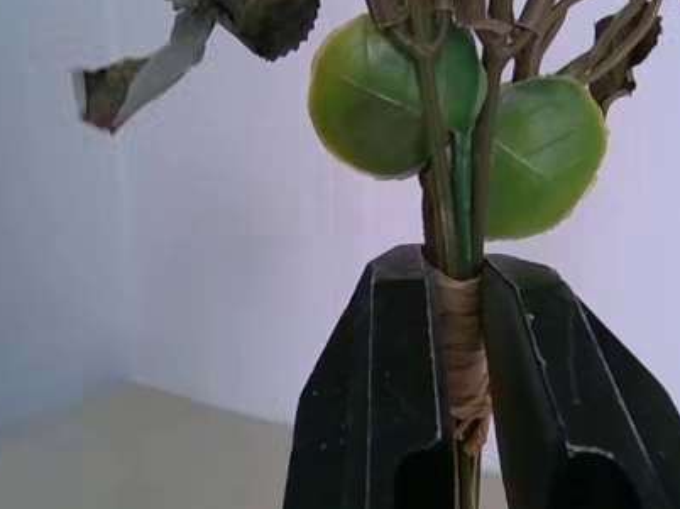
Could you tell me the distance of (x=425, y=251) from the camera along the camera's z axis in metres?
0.10

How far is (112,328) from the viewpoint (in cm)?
95.0

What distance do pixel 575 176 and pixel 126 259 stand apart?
0.87 m

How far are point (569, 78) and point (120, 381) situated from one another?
0.94 metres

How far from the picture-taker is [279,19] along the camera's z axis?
115 mm

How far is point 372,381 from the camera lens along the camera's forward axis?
6.8 centimetres

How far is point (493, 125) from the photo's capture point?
0.10m

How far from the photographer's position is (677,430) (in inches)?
2.50

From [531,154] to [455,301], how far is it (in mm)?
25

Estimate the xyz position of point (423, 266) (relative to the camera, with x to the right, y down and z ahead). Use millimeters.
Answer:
(11, 1, 89)

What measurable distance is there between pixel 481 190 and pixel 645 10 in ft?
0.15

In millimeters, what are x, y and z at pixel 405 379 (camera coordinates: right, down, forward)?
(7, 12, 67)

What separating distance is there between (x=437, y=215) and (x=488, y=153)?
0.039 ft

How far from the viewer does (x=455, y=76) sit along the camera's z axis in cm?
9.5

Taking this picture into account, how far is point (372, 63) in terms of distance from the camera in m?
0.09

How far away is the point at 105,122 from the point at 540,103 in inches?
3.42

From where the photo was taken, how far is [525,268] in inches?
3.48

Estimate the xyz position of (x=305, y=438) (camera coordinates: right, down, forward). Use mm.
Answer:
(-3, 17, 65)
